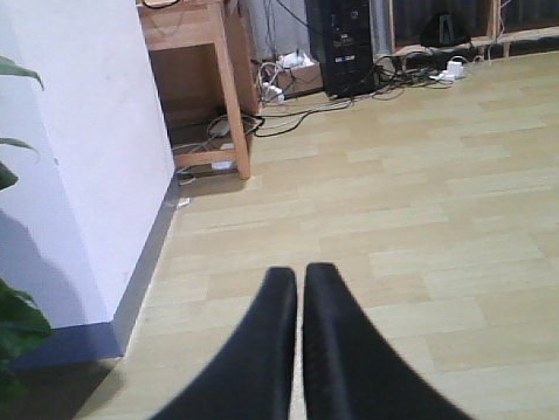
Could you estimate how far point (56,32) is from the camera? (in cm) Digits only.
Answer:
132.9
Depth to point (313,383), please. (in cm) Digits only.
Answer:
9.9
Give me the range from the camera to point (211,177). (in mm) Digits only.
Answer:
2409
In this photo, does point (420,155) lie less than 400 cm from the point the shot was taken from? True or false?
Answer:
true
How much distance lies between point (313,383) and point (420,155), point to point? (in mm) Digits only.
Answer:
2301
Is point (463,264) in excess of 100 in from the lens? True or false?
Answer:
false
